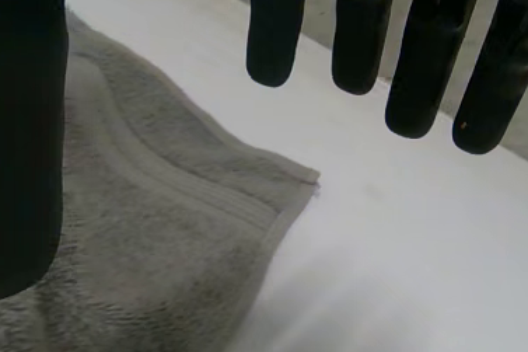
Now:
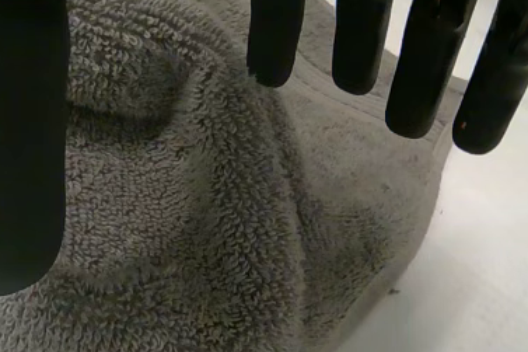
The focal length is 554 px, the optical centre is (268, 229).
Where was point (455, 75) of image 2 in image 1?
[300, 162]
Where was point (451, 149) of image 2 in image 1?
[283, 238]
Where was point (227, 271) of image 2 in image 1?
out of view
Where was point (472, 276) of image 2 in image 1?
out of view
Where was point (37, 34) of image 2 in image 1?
on the gripper
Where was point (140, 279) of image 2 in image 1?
out of view
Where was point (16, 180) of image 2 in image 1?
on the gripper
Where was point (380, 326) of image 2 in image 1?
out of view
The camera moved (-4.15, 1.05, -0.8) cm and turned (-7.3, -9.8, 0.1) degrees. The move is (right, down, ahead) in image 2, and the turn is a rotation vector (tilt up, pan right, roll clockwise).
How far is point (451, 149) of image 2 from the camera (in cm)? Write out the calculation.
In image 1: (283, 238)
Lens distortion: small
Corrected for the turn = (283, 238) rotated by (7.3, 9.8, -0.1) degrees = (380, 166)
Disparity in x = 380 - 451 = -71 px
Pixels from centre = 380 - 268 = 112 px
Depth = (focal length · move right - pixels from centre · move ahead) / disparity = (554 · (-4.15) - 112 · (-0.8)) / (-71) = (-2299.1 - (-89.6)) / (-71) = -2209.5 / (-71) = 31.1 cm
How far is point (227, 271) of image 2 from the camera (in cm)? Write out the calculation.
In image 1: out of view, so can't triangulate
Estimated depth ≈ 15.3 cm
